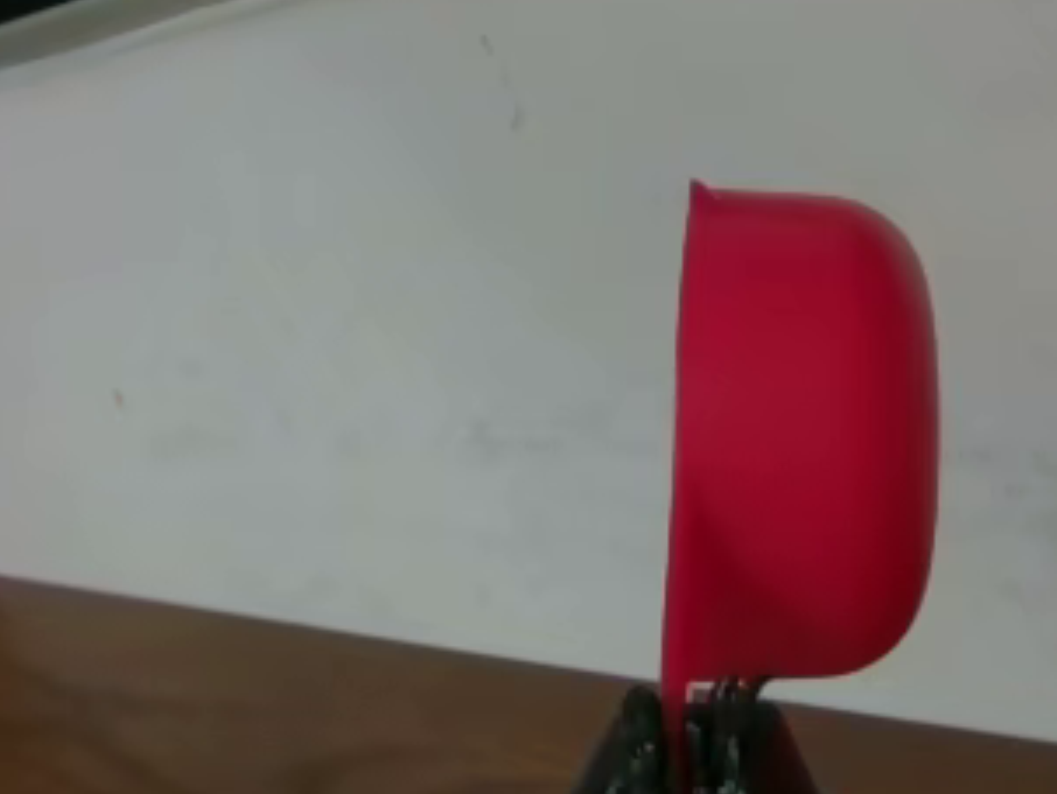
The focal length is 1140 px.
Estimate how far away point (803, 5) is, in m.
0.355
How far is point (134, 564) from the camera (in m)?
0.797
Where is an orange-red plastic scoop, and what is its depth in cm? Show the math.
Position in the image: (803, 515)
Opposite edges: (795, 675), (818, 196)
Span in pixels = sqrt((818 - 795)^2 + (675 - 196)^2) = 480 px
Real span ≈ 4.3 cm
Distance = focal length * real span / span in pixels = 1140 * 4.3 / 480 = 10.2 cm
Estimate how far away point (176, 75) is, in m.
0.507
